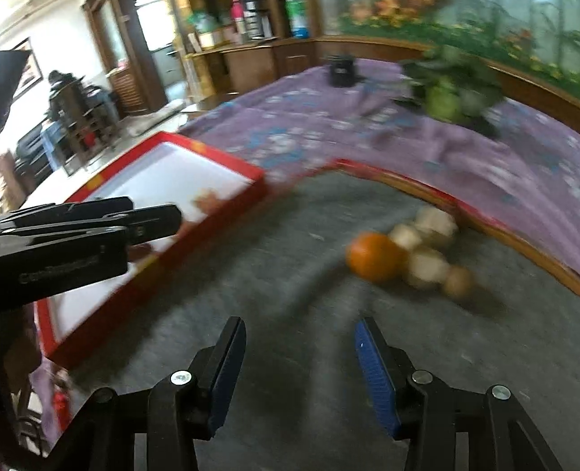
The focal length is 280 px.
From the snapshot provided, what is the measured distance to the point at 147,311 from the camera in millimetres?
188

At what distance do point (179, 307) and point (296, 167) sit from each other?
0.185 meters

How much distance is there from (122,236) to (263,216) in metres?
0.151

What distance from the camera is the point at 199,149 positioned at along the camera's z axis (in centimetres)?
32.6

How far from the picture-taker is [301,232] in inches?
8.63

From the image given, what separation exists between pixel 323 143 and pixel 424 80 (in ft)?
0.573

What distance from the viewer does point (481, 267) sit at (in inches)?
6.58

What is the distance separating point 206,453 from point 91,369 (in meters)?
0.119

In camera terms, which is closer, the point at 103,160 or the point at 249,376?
the point at 249,376

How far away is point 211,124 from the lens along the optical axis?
16.77 inches

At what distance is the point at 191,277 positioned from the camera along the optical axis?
8.03 inches

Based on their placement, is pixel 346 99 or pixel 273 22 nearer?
pixel 346 99

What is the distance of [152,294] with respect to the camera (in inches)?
7.80

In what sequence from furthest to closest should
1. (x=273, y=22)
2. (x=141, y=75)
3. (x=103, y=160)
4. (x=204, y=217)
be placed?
1. (x=141, y=75)
2. (x=103, y=160)
3. (x=273, y=22)
4. (x=204, y=217)

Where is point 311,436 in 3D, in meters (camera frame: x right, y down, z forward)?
(0.011, 0.106, 0.118)

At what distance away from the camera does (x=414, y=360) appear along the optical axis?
138 millimetres

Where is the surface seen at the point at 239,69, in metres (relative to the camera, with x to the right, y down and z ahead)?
(-0.319, -1.051, 1.491)

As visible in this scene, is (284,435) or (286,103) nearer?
(284,435)

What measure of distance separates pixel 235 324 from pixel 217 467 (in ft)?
0.320

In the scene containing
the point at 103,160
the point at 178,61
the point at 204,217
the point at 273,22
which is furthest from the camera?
the point at 103,160

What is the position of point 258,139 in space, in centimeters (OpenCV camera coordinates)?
(-4.3, -12.9, 35.5)

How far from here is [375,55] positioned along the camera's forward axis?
1076 mm

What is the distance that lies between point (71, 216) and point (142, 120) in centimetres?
359.5
